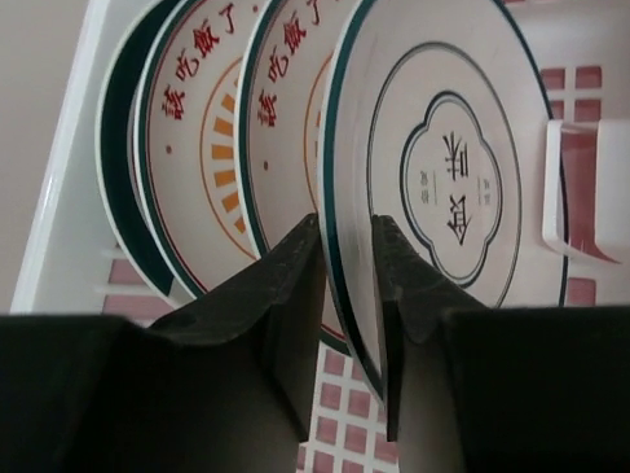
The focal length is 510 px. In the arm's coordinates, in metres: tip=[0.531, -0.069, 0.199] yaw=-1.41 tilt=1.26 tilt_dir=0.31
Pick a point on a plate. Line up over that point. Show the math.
Plate: at (300, 25)
Going straight down, the gripper lands at: (346, 224)
Gap right in the image: about -0.022 m
Gap up in the image: about 0.078 m
Image right, in the arm's axes = (cos(yaw), sin(yaw)) = (cos(-1.41), sin(-1.41)) = (0.160, -0.987)
Image up, in the arm's axes = (-sin(yaw), cos(yaw)) = (0.987, 0.160)
Move = gap right * image right + gap up * image up = -0.022 * (0.160, -0.987) + 0.078 * (0.987, 0.160) = (0.073, 0.034) m
Target = tip + move = (0.531, -0.069) + (0.073, 0.034) = (0.604, -0.035) m
Distance to move = sqrt(0.073^2 + 0.034^2) = 0.081 m
Lined up already (within 0.02 m)? 0.081 >= 0.02, so no
